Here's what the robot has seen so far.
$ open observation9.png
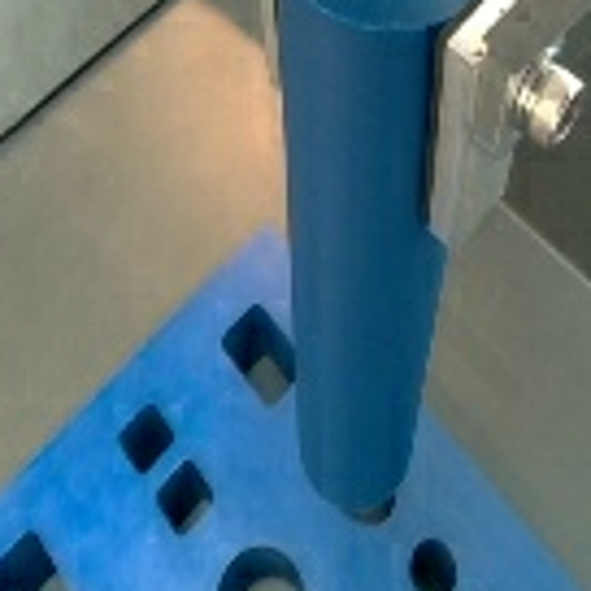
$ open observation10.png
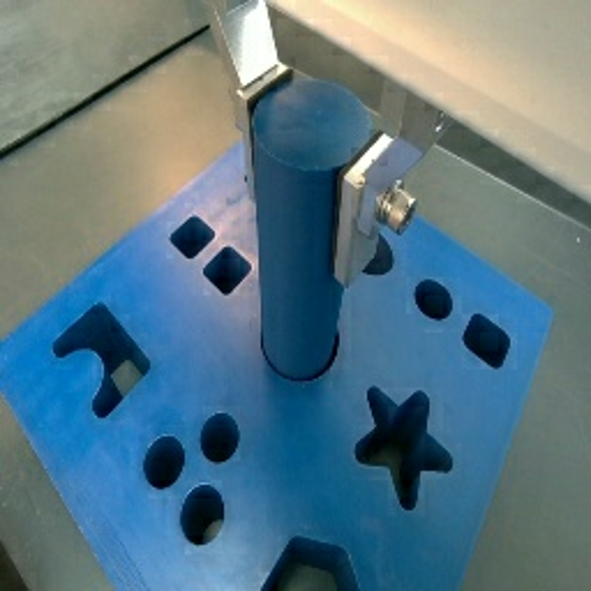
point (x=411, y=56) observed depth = 74 millimeters.
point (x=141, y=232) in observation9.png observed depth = 458 millimeters.
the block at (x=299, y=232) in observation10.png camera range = 123 millimeters.
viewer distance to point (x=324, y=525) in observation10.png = 153 millimeters.
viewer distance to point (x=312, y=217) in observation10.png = 119 millimeters.
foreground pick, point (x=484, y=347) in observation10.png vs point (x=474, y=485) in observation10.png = Point (x=474, y=485) in observation10.png.
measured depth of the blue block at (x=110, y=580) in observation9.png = 327 millimeters.
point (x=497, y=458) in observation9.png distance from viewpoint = 387 millimeters.
